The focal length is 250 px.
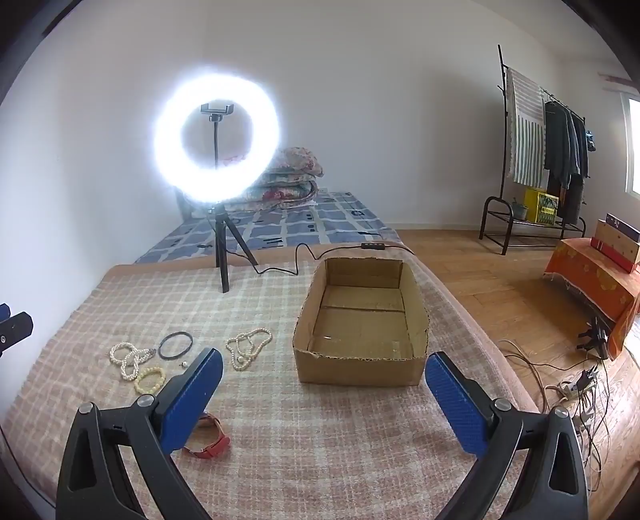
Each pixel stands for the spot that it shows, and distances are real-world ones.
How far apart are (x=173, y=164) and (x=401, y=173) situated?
5.381 ft

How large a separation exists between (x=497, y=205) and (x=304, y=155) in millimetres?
1664

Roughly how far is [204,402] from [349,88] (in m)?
1.865

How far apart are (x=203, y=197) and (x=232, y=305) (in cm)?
24.4

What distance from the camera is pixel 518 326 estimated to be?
0.802 metres

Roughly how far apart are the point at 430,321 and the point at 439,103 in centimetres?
186.1

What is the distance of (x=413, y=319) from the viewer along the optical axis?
1.212 ft

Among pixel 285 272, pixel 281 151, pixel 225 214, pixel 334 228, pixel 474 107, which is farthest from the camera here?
pixel 474 107

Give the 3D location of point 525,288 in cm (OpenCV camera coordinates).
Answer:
(116.3, 5.8, 105.4)

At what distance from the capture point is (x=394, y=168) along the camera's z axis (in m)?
1.645

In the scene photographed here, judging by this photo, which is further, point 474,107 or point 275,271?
point 474,107

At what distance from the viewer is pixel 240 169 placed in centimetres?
45.2

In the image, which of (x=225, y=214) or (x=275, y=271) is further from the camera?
(x=275, y=271)

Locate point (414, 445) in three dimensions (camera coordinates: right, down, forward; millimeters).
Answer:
(102, 186, 213)

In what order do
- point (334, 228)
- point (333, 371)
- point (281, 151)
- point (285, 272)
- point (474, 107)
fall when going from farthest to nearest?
point (474, 107), point (281, 151), point (334, 228), point (285, 272), point (333, 371)

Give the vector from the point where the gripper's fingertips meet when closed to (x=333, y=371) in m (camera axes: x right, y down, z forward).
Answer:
(0.013, 0.075, 0.151)

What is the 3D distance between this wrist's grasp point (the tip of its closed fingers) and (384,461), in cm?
18.6

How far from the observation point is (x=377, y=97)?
1.369m

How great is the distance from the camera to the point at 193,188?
1.507 ft

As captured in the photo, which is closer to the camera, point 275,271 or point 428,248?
point 275,271

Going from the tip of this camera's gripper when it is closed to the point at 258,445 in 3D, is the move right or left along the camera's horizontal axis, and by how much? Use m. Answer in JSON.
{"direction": "left", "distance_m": 0.073}

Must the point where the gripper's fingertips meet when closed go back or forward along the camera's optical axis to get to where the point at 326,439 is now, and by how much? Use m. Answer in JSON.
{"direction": "forward", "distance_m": 0.105}

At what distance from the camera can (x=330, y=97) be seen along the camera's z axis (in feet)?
4.462

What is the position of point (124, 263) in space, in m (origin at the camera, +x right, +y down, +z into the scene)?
(-0.738, -0.055, 0.703)

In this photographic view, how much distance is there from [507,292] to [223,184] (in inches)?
52.90

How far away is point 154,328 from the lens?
399mm

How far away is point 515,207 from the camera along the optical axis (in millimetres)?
1414
